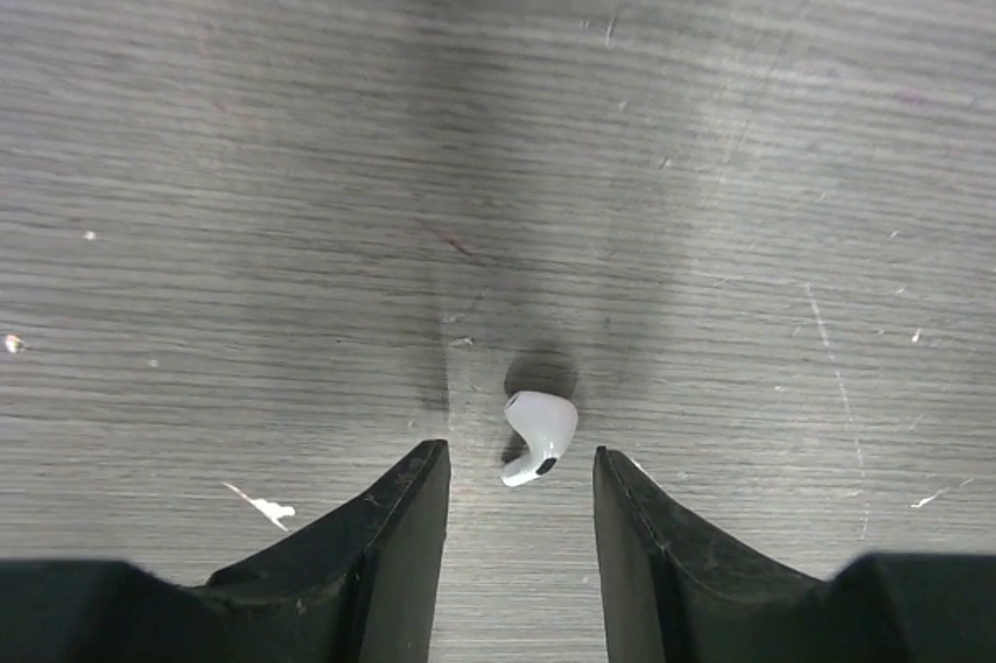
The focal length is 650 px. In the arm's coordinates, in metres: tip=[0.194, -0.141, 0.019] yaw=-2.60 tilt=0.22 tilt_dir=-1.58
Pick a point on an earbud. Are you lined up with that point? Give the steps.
Earbud: pixel (544, 420)
Where the gripper would land: (515, 439)
Offset right in the image: about 0.006 m
Offset up in the image: about 0.007 m
Image right, in the arm's axes = (cos(yaw), sin(yaw)) = (cos(-2.60), sin(-2.60)) = (-0.857, -0.516)
Image up, in the arm's axes = (-sin(yaw), cos(yaw)) = (0.516, -0.857)
Move = offset right * image right + offset up * image up = 0.006 * (-0.857, -0.516) + 0.007 * (0.516, -0.857) = (-0.002, -0.009) m
Target = tip + move = (0.194, -0.141) + (-0.002, -0.009) = (0.192, -0.150) m
Distance to move = sqrt((-0.002)^2 + (-0.009)^2) = 0.009 m
Lined up (within 0.02 m)? 0.009 < 0.02, so yes
